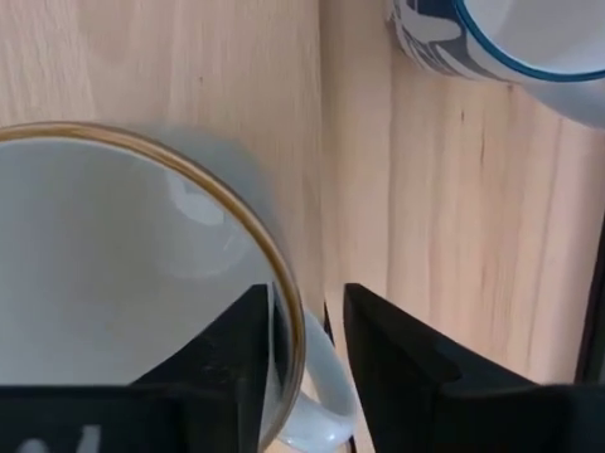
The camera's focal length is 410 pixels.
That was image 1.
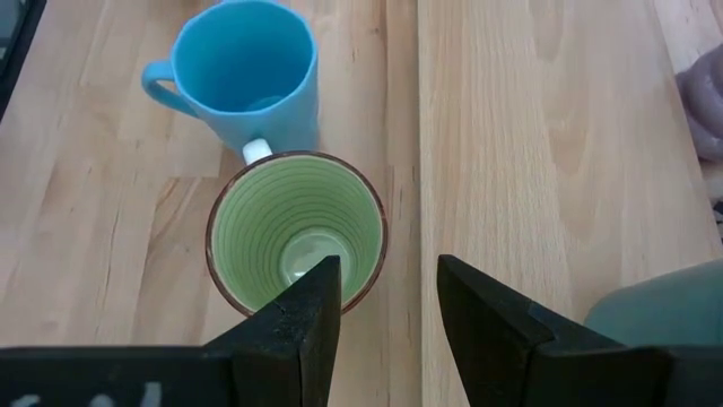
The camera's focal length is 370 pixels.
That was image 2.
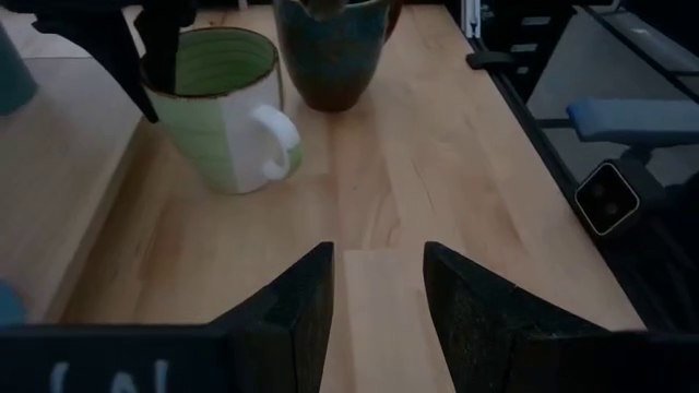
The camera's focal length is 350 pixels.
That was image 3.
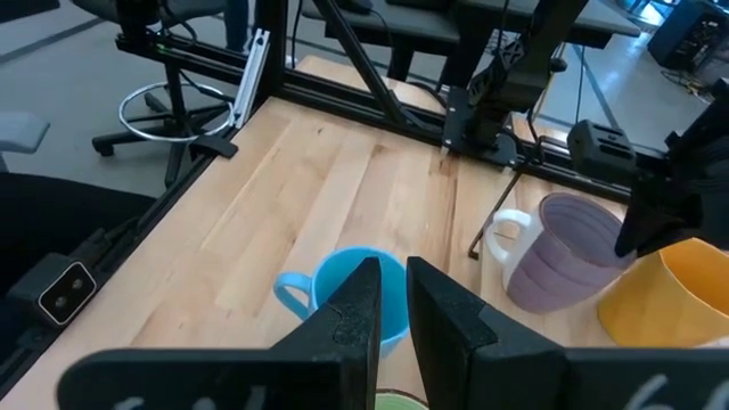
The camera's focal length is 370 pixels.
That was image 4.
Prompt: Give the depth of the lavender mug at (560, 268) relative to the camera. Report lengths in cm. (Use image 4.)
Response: 31.5 cm

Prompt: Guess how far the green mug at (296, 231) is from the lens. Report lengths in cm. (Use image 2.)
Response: 25.6 cm

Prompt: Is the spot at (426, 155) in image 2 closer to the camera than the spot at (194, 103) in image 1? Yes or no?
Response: no

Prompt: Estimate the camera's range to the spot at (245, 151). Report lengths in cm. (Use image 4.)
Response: 52.4 cm

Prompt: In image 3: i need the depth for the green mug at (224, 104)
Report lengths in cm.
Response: 21.0 cm

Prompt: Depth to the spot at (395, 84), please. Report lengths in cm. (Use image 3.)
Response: 40.6 cm

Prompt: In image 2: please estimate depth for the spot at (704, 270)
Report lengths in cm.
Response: 15.3 cm

